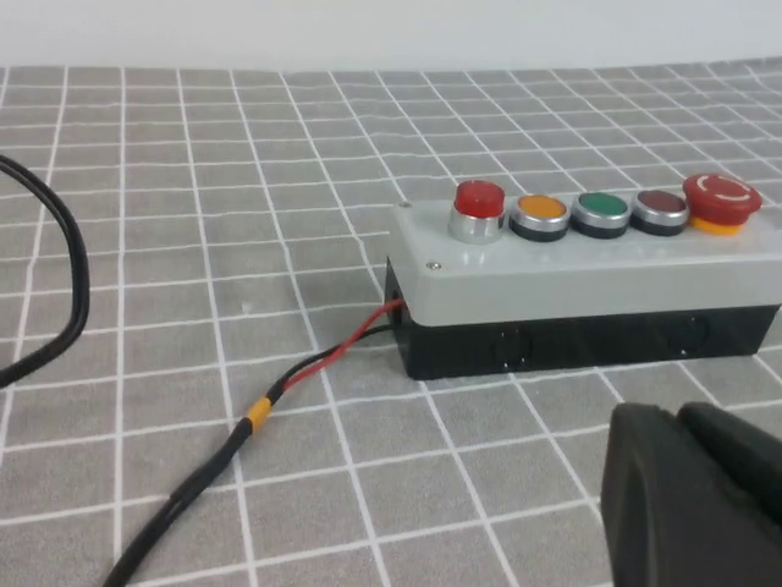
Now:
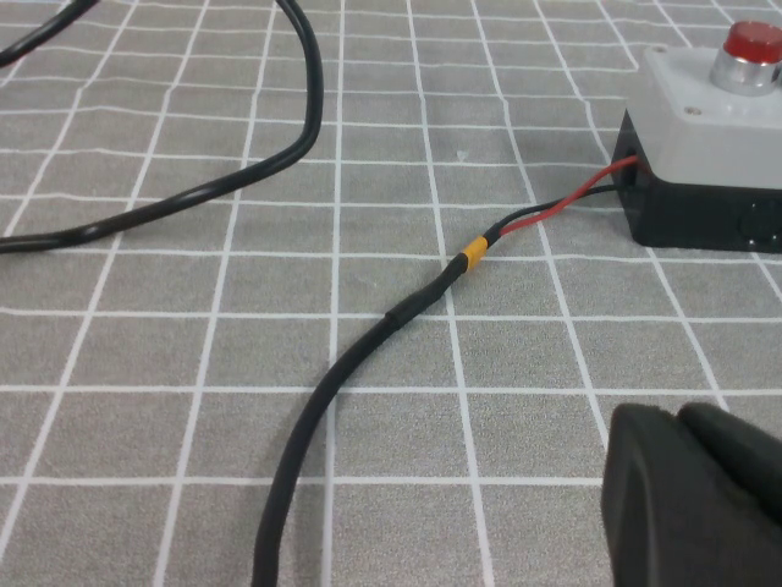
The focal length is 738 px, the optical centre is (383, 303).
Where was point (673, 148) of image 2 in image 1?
[423, 298]
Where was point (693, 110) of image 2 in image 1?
[434, 264]
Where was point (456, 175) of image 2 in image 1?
[241, 329]
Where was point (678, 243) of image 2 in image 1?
[445, 374]
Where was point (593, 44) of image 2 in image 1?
[365, 180]
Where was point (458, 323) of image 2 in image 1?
[247, 490]
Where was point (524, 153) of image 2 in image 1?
[306, 297]
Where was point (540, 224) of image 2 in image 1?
[323, 371]
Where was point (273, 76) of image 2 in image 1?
[50, 242]
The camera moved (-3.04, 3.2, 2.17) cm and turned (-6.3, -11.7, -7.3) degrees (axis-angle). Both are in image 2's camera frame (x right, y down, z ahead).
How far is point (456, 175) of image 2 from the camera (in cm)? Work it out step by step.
In image 1: (241, 329)
Lens distortion: small
Corrected for the turn = (241, 329) rotated by (6.3, 11.7, 7.3) degrees = (396, 239)
Parallax in y = 239 − 175 = 64 px
Pixels from centre = 239 − 303 = -64 px
Depth = (focal length × move down − pixels from centre × move ahead) / parallax = (738 × 3.2 − (-64) × 2.17) / 64 = (2361.6 − (-138.88)) / 64 = 2500.48 / 64 = 39.1 cm
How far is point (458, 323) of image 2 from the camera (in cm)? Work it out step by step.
In image 1: (247, 490)
Lens distortion: small
Corrected for the turn = (247, 490) rotated by (6.3, 11.7, 7.3) degrees = (384, 394)
Parallax in x = 384 − 458 = -74 px
Pixels from centre = 384 − 383 = 1 px
Depth = (focal length × move right − pixels from centre × move ahead) / parallax = (738 × (-3.04) − 1 × 2.17) / (-74) = (-2243.52 − 2.17) / (-74) = -2245.69 / (-74) = 30.3 cm
